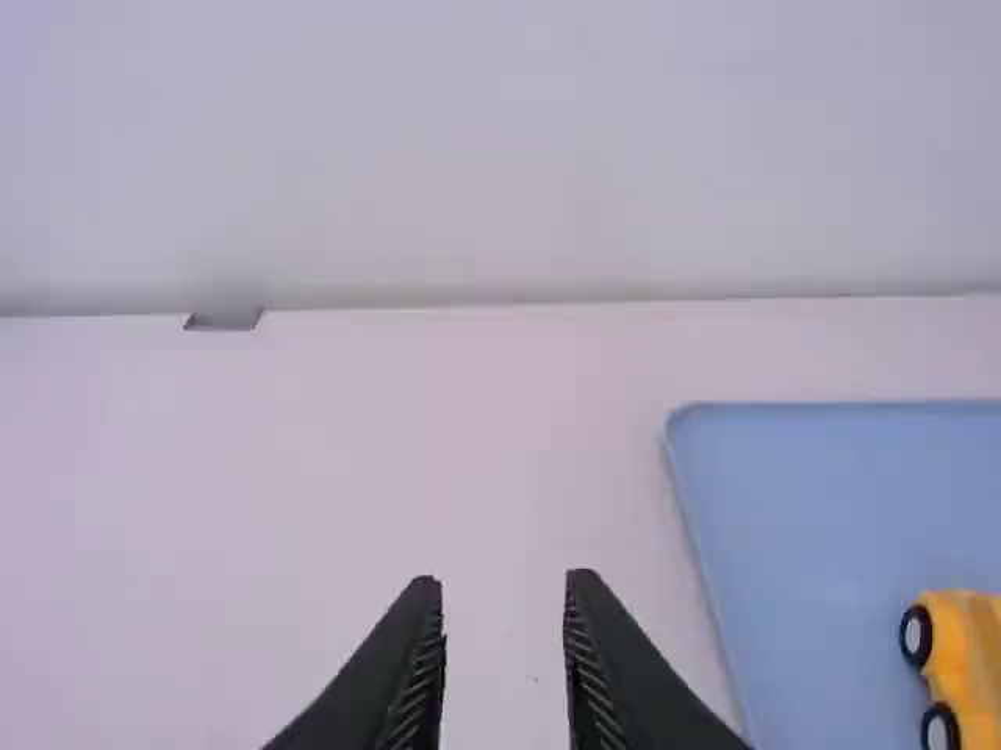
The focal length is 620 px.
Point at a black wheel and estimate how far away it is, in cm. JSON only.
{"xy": [915, 624], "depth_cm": 30.1}
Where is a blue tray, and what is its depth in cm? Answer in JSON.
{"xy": [829, 511], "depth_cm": 37.5}
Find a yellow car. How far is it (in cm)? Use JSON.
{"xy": [950, 632], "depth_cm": 27.9}
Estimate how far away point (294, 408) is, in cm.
46.1
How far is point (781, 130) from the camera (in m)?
0.50
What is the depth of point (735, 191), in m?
0.53
